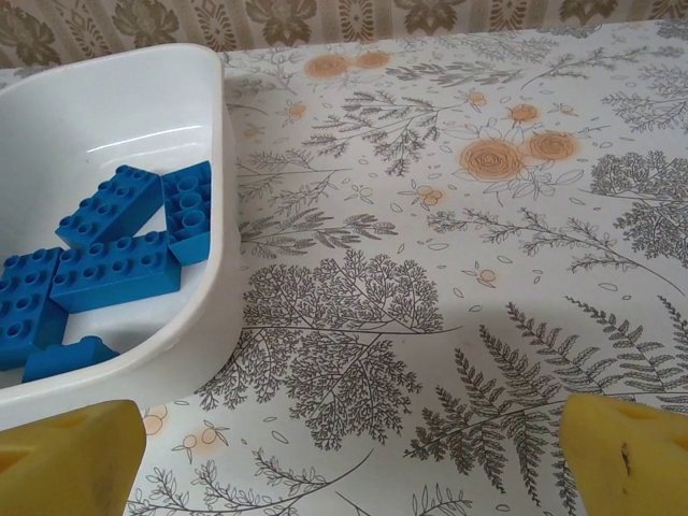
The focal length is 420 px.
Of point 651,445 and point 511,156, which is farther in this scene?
point 511,156

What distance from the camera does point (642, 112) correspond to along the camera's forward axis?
0.939 feet

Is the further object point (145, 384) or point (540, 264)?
point (540, 264)

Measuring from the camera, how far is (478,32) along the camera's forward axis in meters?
0.372

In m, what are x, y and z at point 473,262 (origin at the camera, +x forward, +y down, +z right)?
(0.230, 0.003, 0.069)

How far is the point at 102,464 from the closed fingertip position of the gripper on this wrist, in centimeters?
5.0

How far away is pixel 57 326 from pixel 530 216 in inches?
10.71

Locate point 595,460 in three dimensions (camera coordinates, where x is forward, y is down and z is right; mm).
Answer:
(82, 40, 49)

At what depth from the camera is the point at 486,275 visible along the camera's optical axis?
224 mm

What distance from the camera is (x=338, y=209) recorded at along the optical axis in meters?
0.265

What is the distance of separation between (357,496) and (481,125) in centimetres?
24.8

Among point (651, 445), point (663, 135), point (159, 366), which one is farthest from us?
point (663, 135)

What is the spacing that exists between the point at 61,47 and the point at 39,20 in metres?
0.028

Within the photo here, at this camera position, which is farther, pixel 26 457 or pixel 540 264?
pixel 540 264

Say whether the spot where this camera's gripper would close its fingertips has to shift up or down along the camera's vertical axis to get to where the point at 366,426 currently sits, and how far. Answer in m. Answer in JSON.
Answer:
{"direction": "down", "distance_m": 0.039}

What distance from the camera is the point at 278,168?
0.296 m

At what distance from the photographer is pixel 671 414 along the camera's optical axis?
0.078m

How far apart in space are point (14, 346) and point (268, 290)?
128 mm

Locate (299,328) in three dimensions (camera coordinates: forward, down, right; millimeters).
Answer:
(218, 37, -25)

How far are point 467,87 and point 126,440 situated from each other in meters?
0.326

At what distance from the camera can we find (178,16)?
0.410 metres

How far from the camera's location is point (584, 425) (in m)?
0.085

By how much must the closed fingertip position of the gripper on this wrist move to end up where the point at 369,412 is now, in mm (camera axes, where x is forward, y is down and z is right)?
(96, 34, 9)

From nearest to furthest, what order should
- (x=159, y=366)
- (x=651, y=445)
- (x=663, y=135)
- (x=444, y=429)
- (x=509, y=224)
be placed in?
(x=651, y=445) < (x=159, y=366) < (x=444, y=429) < (x=509, y=224) < (x=663, y=135)

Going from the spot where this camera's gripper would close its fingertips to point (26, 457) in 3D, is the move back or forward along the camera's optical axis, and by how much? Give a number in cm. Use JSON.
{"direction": "back", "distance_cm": 2.5}

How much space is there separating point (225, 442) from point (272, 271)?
9.4 cm

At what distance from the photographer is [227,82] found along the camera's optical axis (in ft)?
1.228
